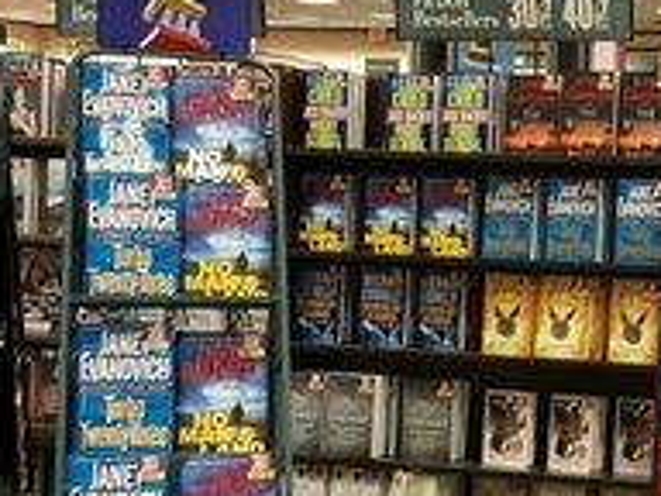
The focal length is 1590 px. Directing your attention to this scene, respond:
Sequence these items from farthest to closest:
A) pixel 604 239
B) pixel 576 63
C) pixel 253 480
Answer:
pixel 576 63, pixel 604 239, pixel 253 480

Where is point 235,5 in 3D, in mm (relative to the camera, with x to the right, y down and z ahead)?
(-211, -558, 3738)

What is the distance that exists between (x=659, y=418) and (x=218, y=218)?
6.74 ft

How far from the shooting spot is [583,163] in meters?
4.97

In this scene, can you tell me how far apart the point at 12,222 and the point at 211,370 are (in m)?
0.61

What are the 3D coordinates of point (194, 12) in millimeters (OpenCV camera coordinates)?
(-301, -536, 3714)

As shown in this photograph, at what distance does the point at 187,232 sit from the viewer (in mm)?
3438

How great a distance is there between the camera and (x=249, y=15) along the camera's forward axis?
12.4 feet

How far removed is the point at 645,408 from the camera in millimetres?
5005

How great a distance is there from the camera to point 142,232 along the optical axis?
342 cm

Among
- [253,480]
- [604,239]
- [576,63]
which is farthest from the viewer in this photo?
[576,63]

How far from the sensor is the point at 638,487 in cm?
499

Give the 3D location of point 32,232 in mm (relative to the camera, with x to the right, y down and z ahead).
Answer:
(-1074, -56, 6108)

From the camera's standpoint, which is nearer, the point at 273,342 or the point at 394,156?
the point at 273,342

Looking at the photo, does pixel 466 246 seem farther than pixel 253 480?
Yes

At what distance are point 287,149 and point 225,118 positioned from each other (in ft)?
5.83

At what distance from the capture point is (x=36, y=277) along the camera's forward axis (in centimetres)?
634

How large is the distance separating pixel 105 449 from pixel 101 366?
17 cm

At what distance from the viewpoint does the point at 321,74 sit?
17.7 ft

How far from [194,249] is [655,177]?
2009 mm

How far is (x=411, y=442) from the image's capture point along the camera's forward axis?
534cm

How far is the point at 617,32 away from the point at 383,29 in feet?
82.8

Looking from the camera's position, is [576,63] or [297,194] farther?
[576,63]
